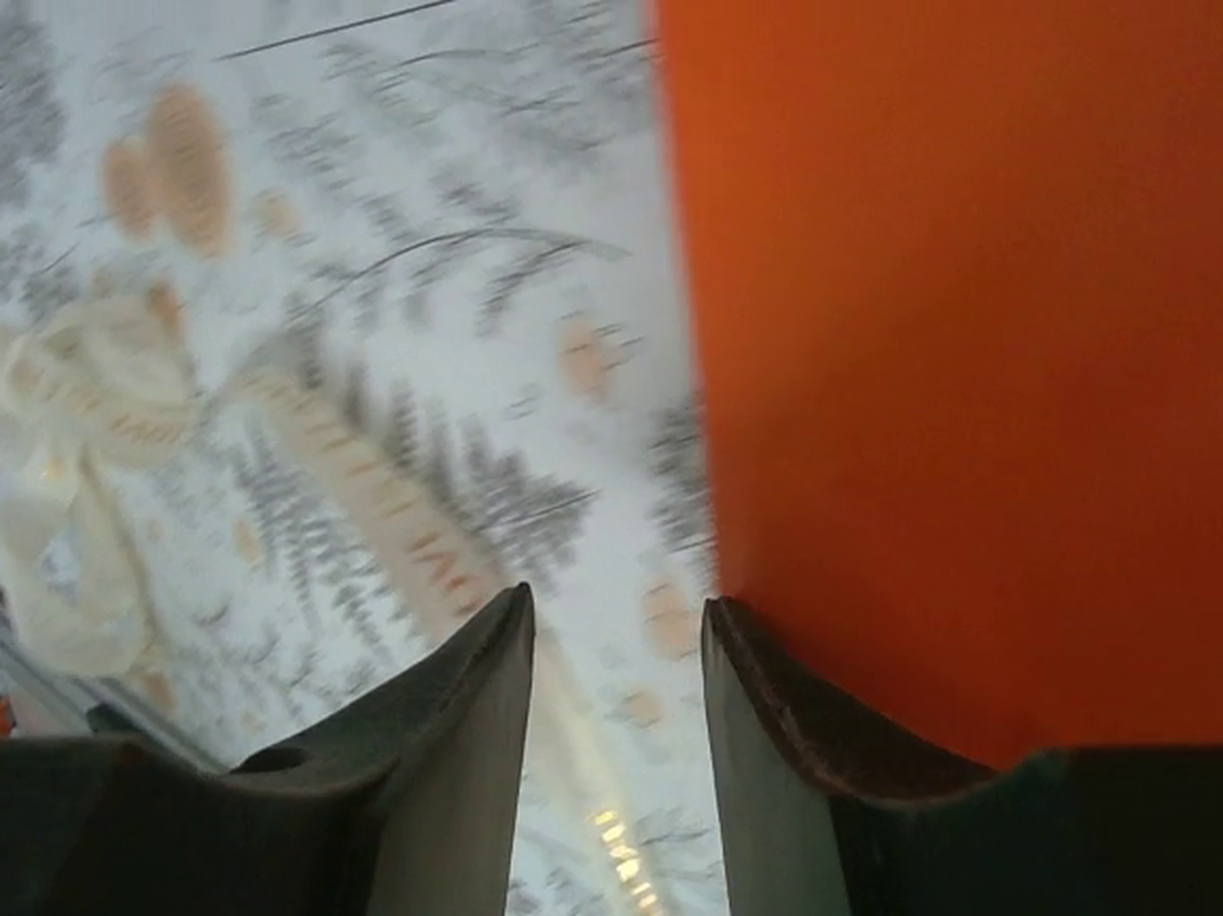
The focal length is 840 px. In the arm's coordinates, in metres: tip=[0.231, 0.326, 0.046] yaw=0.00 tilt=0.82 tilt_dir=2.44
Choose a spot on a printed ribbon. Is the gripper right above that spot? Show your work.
Printed ribbon: pixel (92, 393)
Spot straight below the gripper: (703, 561)
Gap right in the image ≈ -0.229 m
Gap up in the image ≈ 0.005 m
Image right, in the arm's axes = (cos(yaw), sin(yaw)) = (cos(0.00), sin(0.00)) = (1.000, 0.000)
Image up, in the arm's axes = (-sin(yaw), cos(yaw)) = (0.000, 1.000)
Move = gap right × image right + gap up × image up = -0.229 × (1.000, 0.000) + 0.005 × (0.000, 1.000) = (-0.229, 0.005) m
Goal = tip + move = (0.231, 0.326) + (-0.229, 0.005) = (0.002, 0.331) m
Distance to move = √((-0.229)² + 0.005²) = 0.229 m
Lined up (within 0.02 m)? 0.229 ≥ 0.02, so no
